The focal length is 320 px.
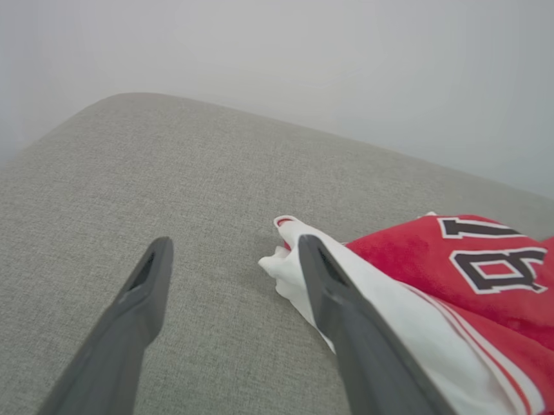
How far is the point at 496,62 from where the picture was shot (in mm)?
525

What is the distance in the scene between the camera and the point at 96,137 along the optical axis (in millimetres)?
319

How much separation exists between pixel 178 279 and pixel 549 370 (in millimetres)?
194

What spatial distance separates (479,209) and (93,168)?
39.0 cm

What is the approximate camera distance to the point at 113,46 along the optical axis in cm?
55.5

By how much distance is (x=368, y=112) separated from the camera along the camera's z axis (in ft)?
1.947

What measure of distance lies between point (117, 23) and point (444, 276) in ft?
2.076

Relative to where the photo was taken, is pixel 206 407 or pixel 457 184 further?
pixel 457 184

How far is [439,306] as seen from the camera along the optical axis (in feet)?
0.540

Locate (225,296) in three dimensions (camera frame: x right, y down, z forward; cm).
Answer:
(-3.3, 5.8, 20.6)

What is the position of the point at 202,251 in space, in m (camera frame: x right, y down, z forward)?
(-0.054, 0.032, 0.227)

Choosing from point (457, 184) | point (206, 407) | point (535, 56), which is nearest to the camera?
point (206, 407)

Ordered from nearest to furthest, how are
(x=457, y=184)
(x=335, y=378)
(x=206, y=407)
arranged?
(x=206, y=407) → (x=335, y=378) → (x=457, y=184)

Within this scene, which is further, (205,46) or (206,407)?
(205,46)

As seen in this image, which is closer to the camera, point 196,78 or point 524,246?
point 524,246

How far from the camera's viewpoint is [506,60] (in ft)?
1.714

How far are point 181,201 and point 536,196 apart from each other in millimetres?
439

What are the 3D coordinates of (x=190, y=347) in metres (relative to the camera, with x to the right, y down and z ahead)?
(-0.050, 0.081, 0.180)

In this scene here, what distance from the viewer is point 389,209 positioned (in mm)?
315

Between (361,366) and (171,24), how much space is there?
0.612 meters

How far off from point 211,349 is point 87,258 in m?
0.104

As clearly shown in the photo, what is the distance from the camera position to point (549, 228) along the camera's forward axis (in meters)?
0.360

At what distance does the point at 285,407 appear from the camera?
0.173 m
